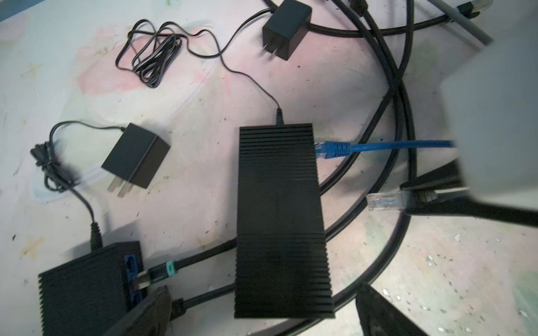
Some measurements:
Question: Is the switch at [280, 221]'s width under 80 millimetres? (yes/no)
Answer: Yes.

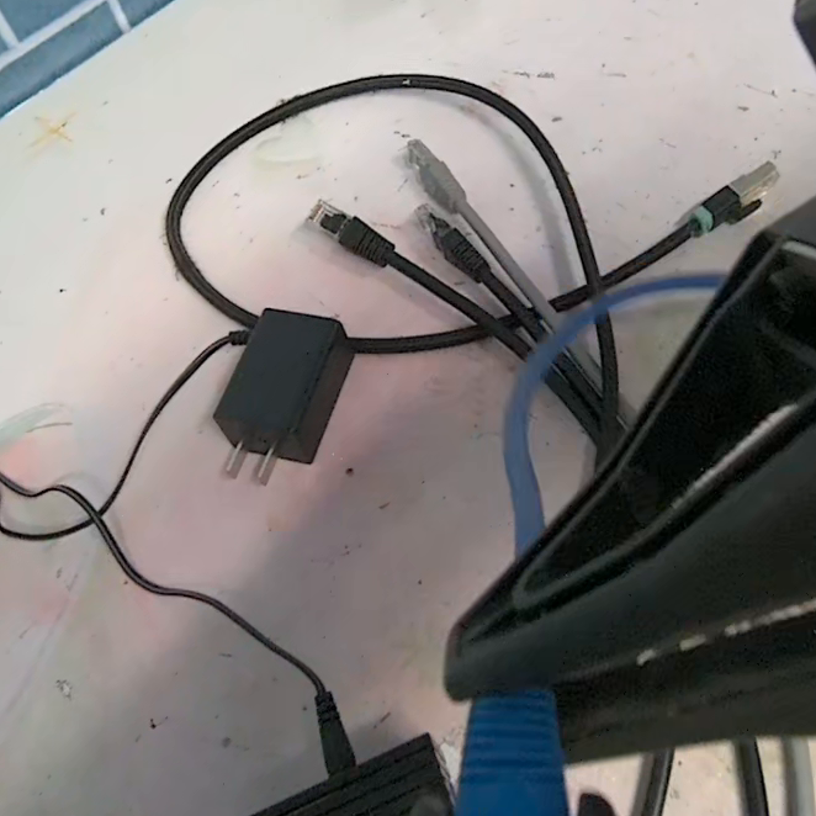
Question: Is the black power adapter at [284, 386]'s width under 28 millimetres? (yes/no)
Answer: No.

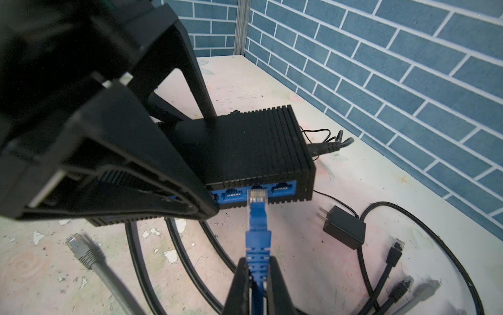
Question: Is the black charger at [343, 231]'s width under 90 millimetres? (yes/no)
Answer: Yes.

